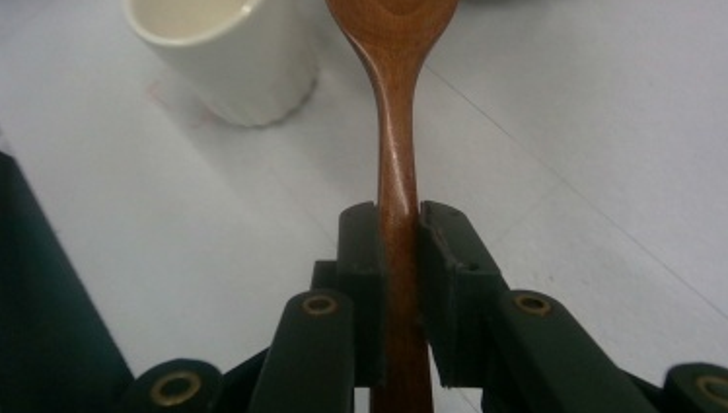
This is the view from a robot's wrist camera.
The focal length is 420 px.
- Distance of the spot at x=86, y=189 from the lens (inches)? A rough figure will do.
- ~9 in
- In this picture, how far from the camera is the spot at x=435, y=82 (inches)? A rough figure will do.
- ~8 in
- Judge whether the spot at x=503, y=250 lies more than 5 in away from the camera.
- yes
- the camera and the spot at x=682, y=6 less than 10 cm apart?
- no
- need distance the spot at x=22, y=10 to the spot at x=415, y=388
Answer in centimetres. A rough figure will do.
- ~35 cm
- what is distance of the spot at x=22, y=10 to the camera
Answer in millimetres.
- ~277 mm
